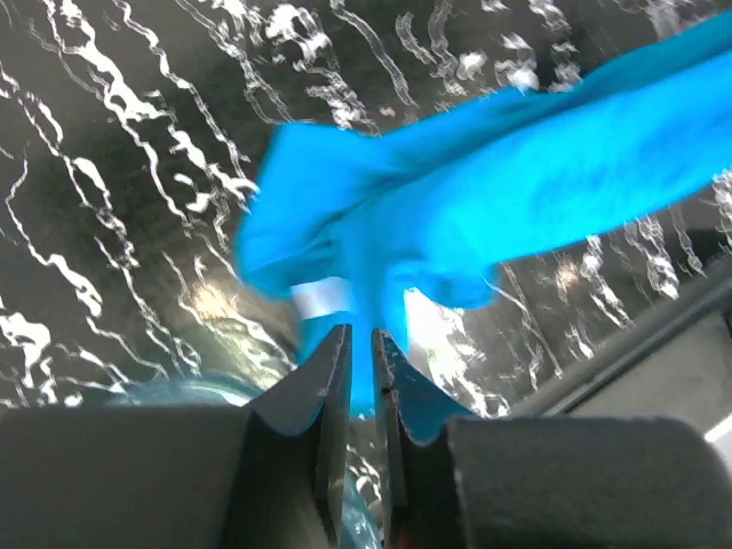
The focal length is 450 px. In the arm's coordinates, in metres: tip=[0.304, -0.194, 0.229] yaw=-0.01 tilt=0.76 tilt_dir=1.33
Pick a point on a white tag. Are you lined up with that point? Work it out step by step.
White tag: pixel (323, 297)
Going straight down, the gripper lands at: (309, 270)
Error right in the image ≈ 0.009 m
Error up in the image ≈ -0.021 m
Image right, in the arm's axes = (cos(yaw), sin(yaw)) = (cos(-0.01), sin(-0.01)) = (1.000, -0.010)
Image up, in the arm's axes = (-sin(yaw), cos(yaw)) = (0.010, 1.000)
Move = error right × image right + error up × image up = 0.009 × (1.000, -0.010) + (-0.021) × (0.010, 1.000) = (0.009, -0.021) m
Goal = tip + move = (0.304, -0.194) + (0.009, -0.021) = (0.313, -0.215) m
Length of the move = √(0.009² + (-0.021)²) = 0.023 m
Lined up (within 0.02 m)? 0.023 ≥ 0.02, so no
